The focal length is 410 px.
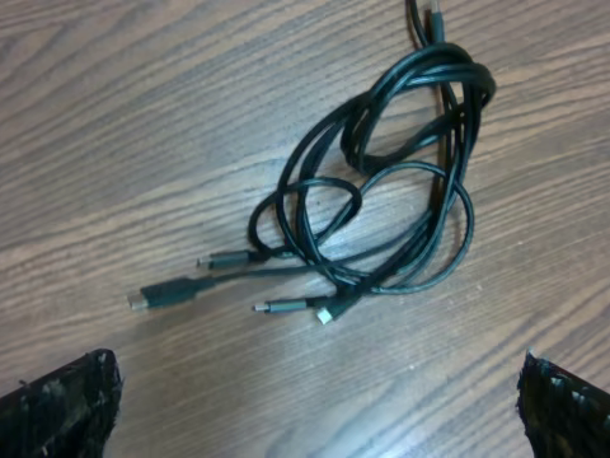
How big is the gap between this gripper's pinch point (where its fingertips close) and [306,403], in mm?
174

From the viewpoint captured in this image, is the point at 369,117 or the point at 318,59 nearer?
the point at 369,117

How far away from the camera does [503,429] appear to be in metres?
0.261

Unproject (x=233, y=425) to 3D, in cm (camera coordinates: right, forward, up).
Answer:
(-4.3, 24.8, -11.8)

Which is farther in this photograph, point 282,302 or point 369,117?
point 282,302

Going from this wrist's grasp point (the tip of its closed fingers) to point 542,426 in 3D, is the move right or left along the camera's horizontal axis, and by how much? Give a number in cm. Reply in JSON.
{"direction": "right", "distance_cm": 4.6}

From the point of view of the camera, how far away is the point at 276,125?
27.0 cm

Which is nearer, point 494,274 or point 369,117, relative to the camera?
point 369,117

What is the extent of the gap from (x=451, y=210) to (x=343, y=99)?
0.341 ft

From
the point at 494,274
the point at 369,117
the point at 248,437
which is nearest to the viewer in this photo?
the point at 369,117

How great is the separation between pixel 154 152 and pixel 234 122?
53mm

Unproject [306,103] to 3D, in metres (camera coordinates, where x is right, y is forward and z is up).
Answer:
(0.002, 0.273, 0.083)

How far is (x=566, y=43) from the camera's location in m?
0.294

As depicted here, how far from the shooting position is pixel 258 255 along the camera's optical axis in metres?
0.244

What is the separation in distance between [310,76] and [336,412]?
0.710ft

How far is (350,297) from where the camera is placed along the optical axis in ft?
0.822

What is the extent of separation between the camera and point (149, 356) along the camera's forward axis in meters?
0.249

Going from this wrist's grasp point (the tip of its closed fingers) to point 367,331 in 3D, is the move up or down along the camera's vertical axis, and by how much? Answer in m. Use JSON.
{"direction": "down", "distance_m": 0.031}

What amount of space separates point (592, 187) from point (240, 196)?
24.8 centimetres

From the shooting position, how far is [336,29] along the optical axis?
11.05 inches

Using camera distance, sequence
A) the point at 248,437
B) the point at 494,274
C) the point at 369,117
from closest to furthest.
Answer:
the point at 369,117 → the point at 248,437 → the point at 494,274

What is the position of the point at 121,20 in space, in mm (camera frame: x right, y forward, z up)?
(-117, 270, 133)

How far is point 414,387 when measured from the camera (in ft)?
0.850

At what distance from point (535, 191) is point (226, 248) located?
0.214 metres

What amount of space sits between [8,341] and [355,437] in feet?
0.695

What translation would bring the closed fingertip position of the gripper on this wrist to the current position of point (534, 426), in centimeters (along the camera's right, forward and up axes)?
(4.6, -0.9, -0.9)

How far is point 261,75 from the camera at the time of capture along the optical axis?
27.3 centimetres
